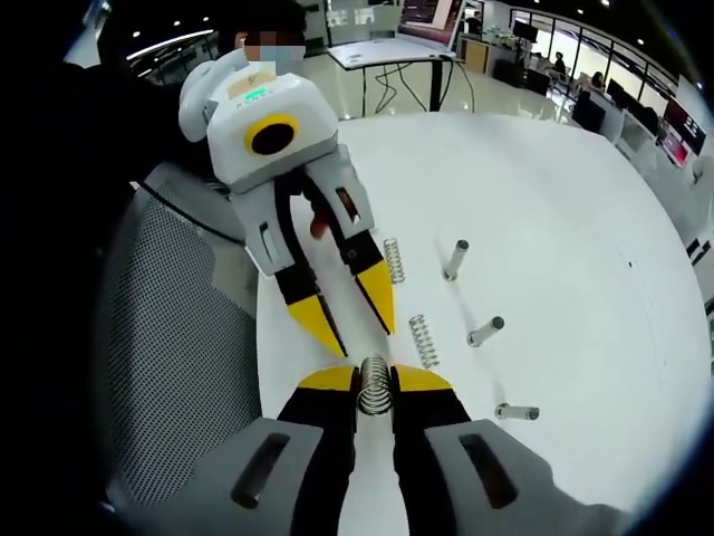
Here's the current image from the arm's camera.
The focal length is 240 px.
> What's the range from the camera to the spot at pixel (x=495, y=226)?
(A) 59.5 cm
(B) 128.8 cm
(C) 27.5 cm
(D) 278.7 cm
C
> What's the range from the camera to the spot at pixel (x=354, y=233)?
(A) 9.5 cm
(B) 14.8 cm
B
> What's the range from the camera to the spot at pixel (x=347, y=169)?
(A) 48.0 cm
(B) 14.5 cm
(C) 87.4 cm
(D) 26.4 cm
B
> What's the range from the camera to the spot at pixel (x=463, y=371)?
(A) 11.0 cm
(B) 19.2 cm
B
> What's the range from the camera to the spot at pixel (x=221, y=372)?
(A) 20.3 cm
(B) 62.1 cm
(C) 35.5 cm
A
